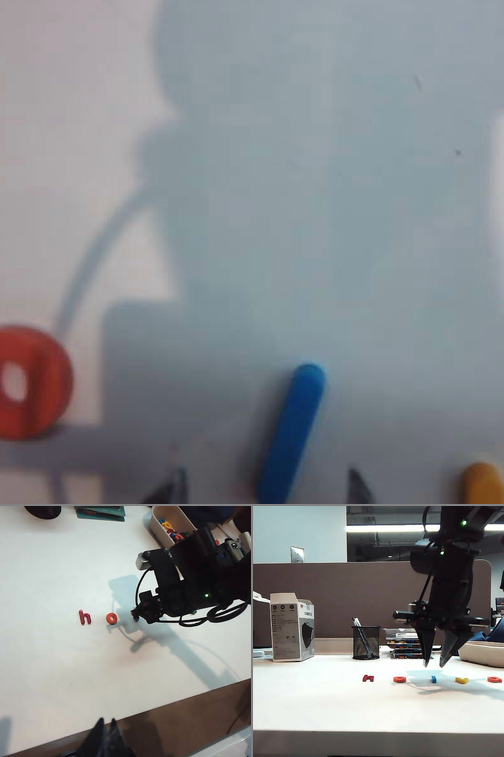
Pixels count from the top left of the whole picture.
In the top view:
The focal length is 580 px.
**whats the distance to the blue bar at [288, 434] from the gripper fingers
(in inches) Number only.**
1.0

